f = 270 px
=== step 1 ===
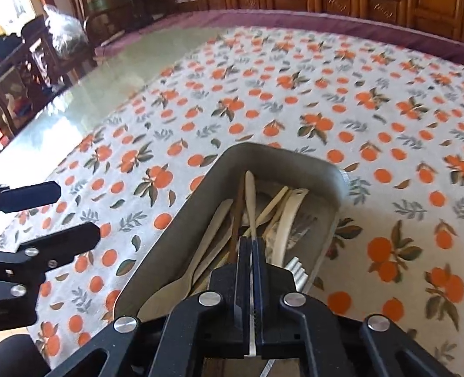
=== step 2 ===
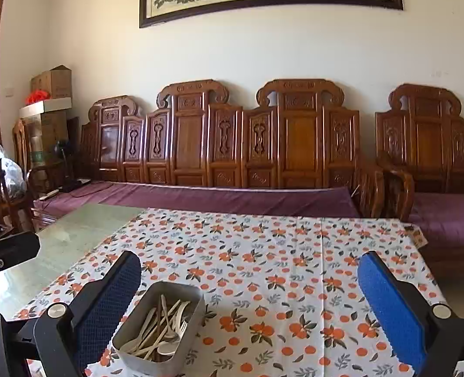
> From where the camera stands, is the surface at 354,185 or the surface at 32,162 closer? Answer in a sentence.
Comparing the surface at 354,185 and the surface at 32,162, the smaller distance from the camera belongs to the surface at 354,185.
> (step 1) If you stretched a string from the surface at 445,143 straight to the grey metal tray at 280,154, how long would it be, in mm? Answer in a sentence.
The 3D distance between the surface at 445,143 and the grey metal tray at 280,154 comes to 243 millimeters.
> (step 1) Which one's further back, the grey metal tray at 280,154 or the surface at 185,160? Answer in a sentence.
Depth comparison of the grey metal tray at 280,154 and the surface at 185,160: the farther is the surface at 185,160.
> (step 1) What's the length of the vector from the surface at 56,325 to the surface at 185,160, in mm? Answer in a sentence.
The 3D distance between the surface at 56,325 and the surface at 185,160 comes to 266 millimeters.
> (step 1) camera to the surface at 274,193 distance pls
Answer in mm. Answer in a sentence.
Measured from the camera, the surface at 274,193 is 278 millimeters away.
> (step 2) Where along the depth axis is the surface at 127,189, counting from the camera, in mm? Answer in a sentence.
Relative to the camera, the surface at 127,189 sits at a depth of 1732 millimeters.
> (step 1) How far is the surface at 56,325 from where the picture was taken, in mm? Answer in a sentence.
The z-distance from the camera to the surface at 56,325 is 226 millimeters.
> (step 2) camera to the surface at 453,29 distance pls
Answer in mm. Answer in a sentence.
Relative to the camera, the surface at 453,29 sits at a depth of 1046 millimeters.
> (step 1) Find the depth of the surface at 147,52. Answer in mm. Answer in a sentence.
The camera's distance to the surface at 147,52 comes out to 689 millimeters.
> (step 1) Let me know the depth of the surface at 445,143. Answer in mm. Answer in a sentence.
The z-distance from the camera to the surface at 445,143 is 272 millimeters.
